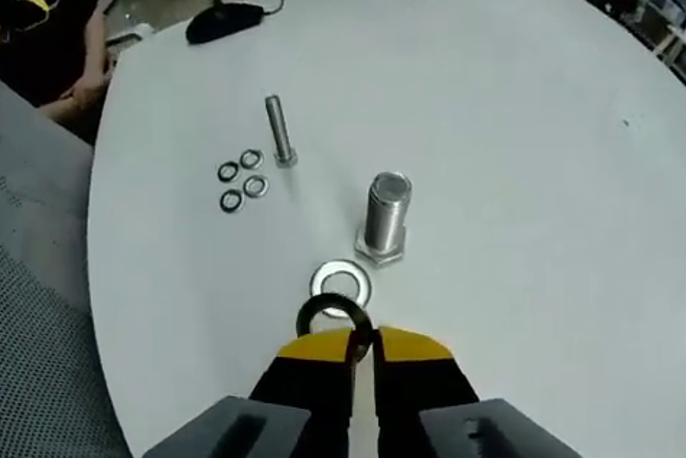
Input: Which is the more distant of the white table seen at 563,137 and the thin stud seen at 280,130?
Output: white table
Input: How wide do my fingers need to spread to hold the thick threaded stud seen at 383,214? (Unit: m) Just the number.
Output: 0.019
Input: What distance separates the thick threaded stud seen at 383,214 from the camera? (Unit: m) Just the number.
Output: 0.142
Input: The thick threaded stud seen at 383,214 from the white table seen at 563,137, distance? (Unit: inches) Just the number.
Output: 9.3
